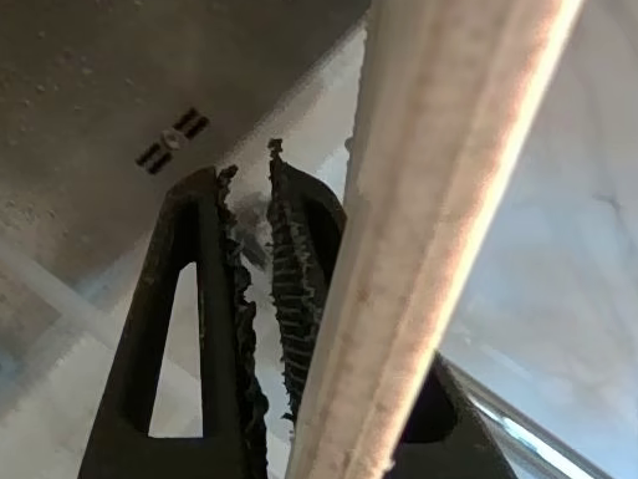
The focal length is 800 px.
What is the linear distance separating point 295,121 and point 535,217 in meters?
0.207

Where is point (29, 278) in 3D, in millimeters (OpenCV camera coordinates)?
(-155, 21, 410)

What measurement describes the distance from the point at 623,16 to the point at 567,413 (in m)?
0.346

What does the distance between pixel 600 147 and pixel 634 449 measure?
22.3 cm

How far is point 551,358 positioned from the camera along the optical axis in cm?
54.5

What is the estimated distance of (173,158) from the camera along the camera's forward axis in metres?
0.453

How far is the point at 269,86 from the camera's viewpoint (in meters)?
0.483

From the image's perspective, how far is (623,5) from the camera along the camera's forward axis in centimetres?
70.1

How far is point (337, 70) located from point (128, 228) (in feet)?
0.539

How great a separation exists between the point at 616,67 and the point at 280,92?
1.041 ft

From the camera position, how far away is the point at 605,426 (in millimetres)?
531

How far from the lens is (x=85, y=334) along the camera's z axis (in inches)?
15.93

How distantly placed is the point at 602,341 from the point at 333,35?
0.264m

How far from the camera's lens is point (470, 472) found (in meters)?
0.086

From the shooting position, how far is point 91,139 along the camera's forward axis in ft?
1.472

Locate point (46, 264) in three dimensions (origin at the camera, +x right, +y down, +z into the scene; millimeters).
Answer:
(-147, 14, 415)

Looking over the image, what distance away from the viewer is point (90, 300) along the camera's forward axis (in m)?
0.411

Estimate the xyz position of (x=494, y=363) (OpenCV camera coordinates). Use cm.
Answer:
(10.8, 7.9, 53.6)
